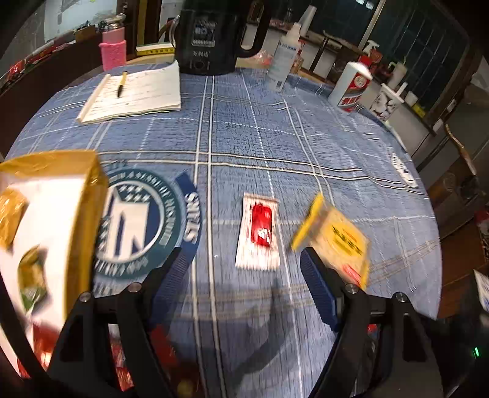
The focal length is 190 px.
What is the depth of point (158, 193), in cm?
17.5
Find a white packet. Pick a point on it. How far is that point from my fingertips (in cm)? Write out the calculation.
Where the fingertips would meet: pixel (242, 251), depth ≈ 13.1 cm
White packet: pixel (252, 256), depth ≈ 15.9 cm
Ahead = object depth − fingertip depth = 15.9 − 13.1 = 2.8 cm
Right of the fingertips ≈ 0.9 cm
Down from the fingertips ≈ 1.2 cm
Total distance = √(ahead² + right² + down²) = √(2.8² + 0.9² + 1.2²) = 3.2 cm
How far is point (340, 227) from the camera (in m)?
0.185
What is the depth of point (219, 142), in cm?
23.3
